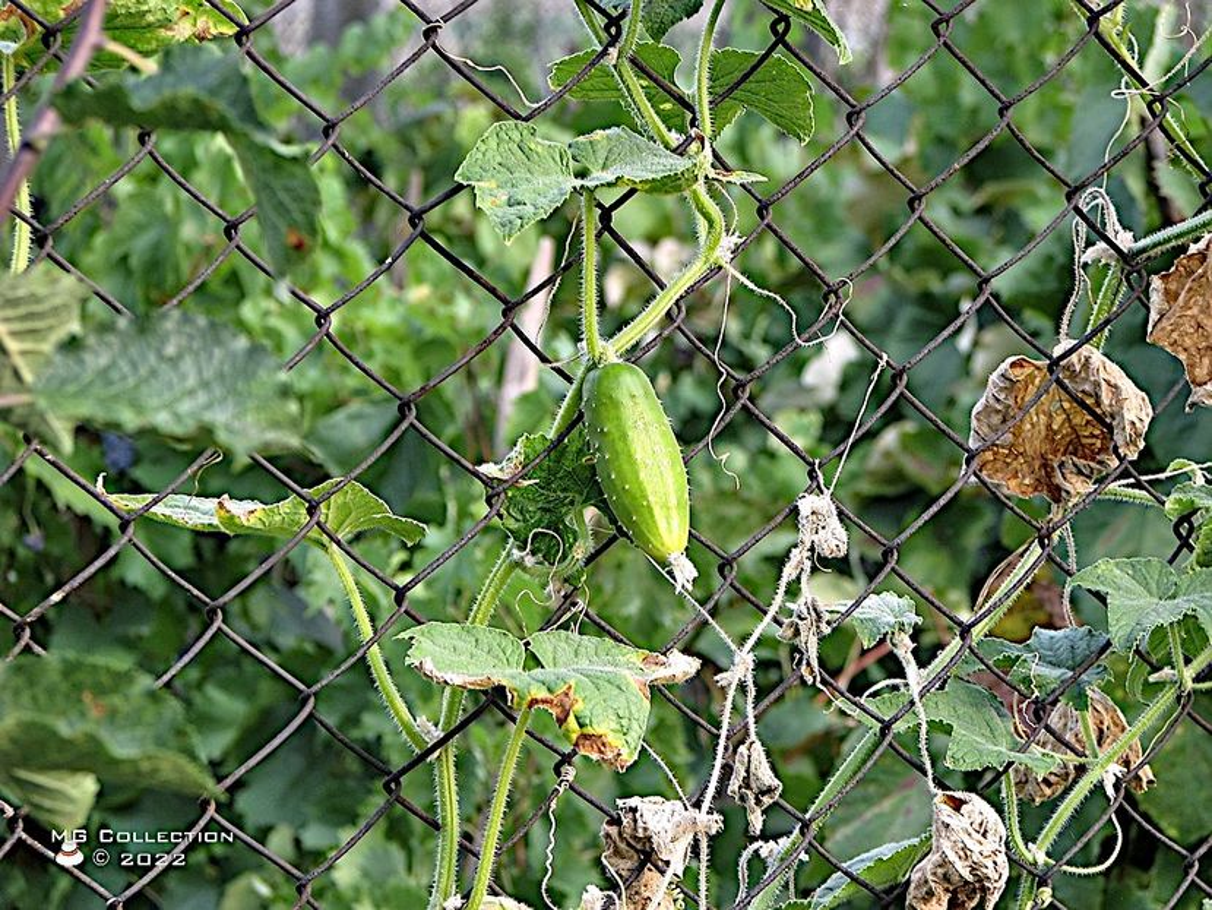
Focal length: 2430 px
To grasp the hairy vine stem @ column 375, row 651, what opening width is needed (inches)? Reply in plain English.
The estimated width of the hairy vine stem @ column 375, row 651 is 0.2 in.
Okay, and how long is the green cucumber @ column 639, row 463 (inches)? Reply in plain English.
At its longest, the green cucumber @ column 639, row 463 measures roughly 3.4 in.
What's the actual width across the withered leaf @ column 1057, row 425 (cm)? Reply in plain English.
The span of the withered leaf @ column 1057, row 425 from edge to edge is 6.2 cm.
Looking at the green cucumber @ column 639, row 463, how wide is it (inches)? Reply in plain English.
The width across the green cucumber @ column 639, row 463 works out to 1.2 in.
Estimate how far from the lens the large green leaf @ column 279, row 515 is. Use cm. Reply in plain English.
In this image, the depth of the large green leaf @ column 279, row 515 is roughly 90.1 cm.
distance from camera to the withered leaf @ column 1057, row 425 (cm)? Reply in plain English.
The distance from the camera to the withered leaf @ column 1057, row 425 is 107.9 cm.
